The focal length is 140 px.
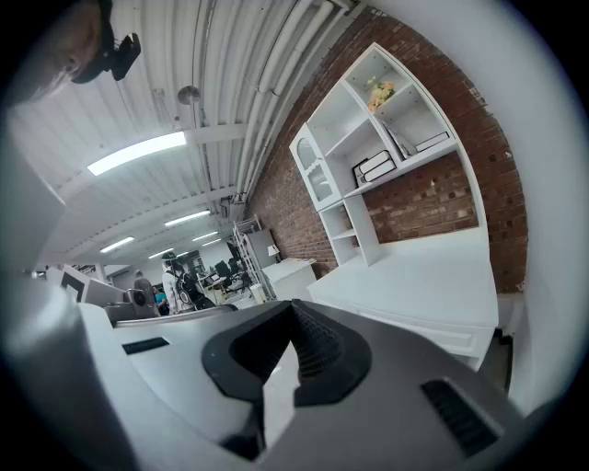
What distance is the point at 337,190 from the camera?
884 millimetres

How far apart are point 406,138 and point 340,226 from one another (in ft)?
2.644

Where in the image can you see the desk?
(433, 268)

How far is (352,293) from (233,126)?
2.353m

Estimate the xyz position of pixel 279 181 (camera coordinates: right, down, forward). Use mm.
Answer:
(-240, -826, 2091)

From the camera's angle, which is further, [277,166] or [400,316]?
[277,166]

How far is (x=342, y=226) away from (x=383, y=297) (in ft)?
2.431

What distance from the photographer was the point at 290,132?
149.9 cm

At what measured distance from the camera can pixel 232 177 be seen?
2.877m

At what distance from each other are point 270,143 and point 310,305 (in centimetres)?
225.8

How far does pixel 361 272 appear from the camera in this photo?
0.848 metres

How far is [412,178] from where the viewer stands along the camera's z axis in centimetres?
69.6

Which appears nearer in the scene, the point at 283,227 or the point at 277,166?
the point at 277,166

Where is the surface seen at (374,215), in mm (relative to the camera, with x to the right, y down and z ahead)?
(642, -151, 1032)

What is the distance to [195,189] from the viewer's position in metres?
2.671

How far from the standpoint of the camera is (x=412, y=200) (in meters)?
0.743

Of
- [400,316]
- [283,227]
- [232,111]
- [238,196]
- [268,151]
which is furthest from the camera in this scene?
[238,196]

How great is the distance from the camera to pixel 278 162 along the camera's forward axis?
193.7 cm
